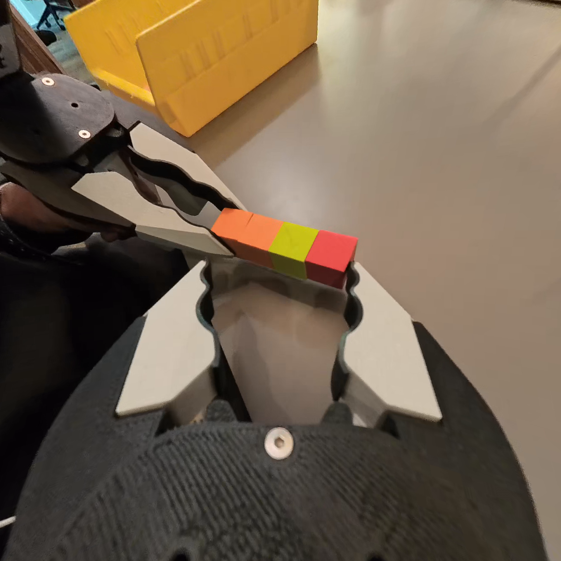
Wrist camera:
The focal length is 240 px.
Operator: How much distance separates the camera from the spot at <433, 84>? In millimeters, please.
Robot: 269 millimeters
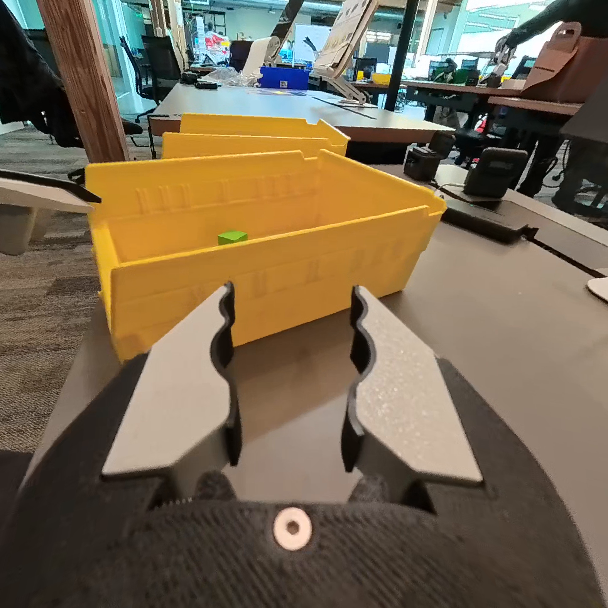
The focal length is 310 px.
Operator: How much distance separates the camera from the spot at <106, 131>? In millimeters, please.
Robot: 1576 millimeters
